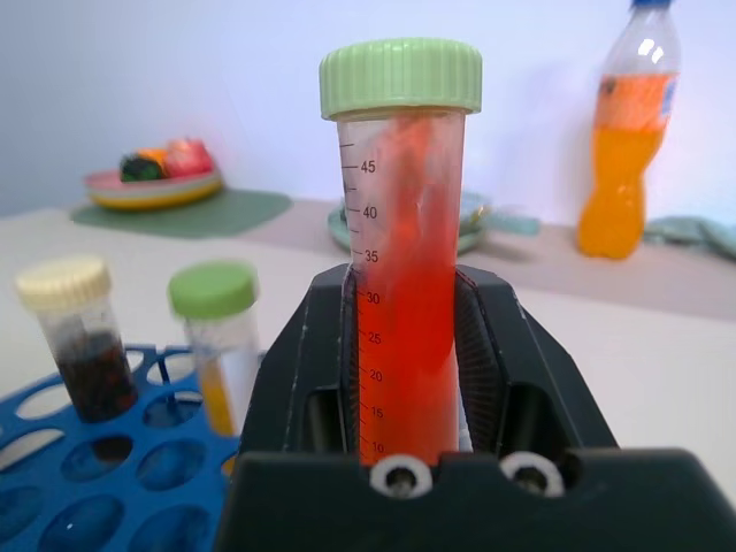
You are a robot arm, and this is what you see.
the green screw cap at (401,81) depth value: 8.1 cm
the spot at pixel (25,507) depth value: 16.8 cm
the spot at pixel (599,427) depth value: 6.4 cm
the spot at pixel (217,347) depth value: 17.4 cm
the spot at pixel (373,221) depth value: 9.5 cm
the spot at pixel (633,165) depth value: 42.1 cm
